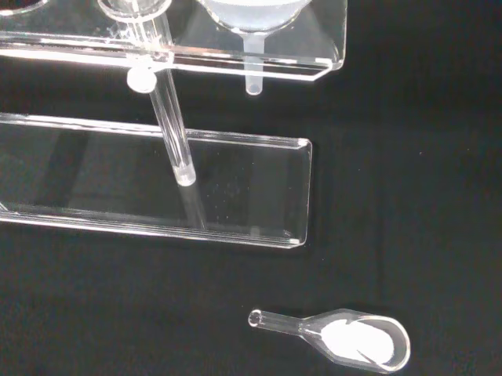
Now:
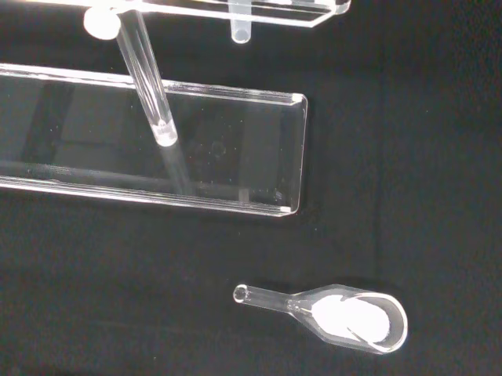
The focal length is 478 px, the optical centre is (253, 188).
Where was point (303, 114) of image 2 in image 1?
[308, 156]
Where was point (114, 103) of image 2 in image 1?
[139, 149]
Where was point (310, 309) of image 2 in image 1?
[319, 332]
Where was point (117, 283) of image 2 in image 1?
[141, 311]
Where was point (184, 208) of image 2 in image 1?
[201, 242]
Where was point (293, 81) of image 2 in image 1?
[298, 128]
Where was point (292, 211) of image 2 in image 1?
[300, 242]
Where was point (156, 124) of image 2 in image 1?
[178, 166]
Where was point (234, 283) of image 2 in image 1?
[249, 308]
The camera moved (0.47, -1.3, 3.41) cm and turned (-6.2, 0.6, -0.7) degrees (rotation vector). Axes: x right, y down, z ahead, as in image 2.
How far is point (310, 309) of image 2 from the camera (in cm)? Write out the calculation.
Same point in image 1: (319, 332)
Lens distortion: small
Corrected for the turn = (319, 332) rotated by (6.2, -0.6, 0.7) degrees = (311, 278)
Parallax in y = 278 - 309 = -31 px
Pixels from centre = 278 - 188 = 90 px
Depth = (focal length * move down - pixels from centre * move ahead) / parallax = (478 * (-1.3) - 90 * 3.41) / (-31) = (-621.4 - 306.9) / (-31) = -928.3 / (-31) = 29.9 cm
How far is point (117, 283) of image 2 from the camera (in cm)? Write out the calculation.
Same point in image 1: (141, 311)
Lens distortion: small
Corrected for the turn = (141, 311) rotated by (6.2, -0.6, 0.7) degrees = (137, 256)
Parallax in y = 256 - 283 = -27 px
Pixels from centre = 256 - 188 = 68 px
Depth = (focal length * move down - pixels from centre * move ahead) / parallax = (478 * (-1.3) - 68 * 3.41) / (-27) = (-621.4 - 231.88) / (-27) = -853.28 / (-27) = 31.6 cm
